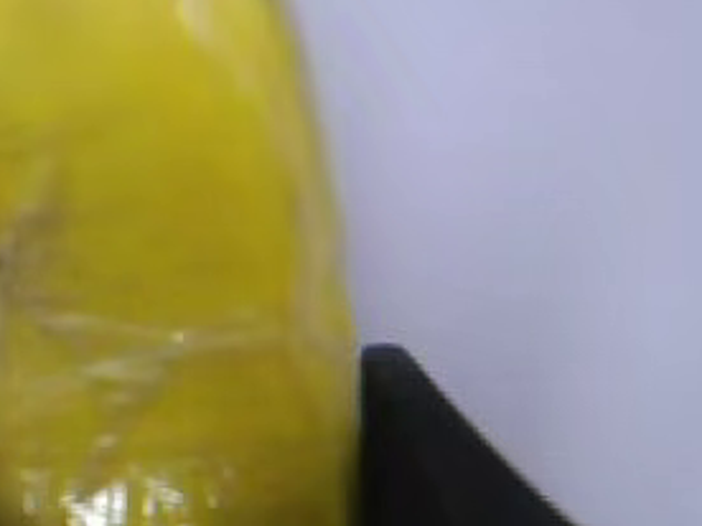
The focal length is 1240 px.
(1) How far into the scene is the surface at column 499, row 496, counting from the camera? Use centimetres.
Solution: It's about 9.3 centimetres away.
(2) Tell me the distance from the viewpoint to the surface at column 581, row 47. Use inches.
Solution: The surface at column 581, row 47 sits about 13.3 inches away.
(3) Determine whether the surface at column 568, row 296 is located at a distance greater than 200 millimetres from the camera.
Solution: Yes
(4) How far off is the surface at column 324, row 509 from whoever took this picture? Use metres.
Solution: The surface at column 324, row 509 sits about 0.098 metres away.
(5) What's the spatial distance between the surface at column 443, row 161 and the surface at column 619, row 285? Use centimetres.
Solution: Approximately 5.6 centimetres.
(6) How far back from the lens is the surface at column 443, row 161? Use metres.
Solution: 0.330 metres or so.
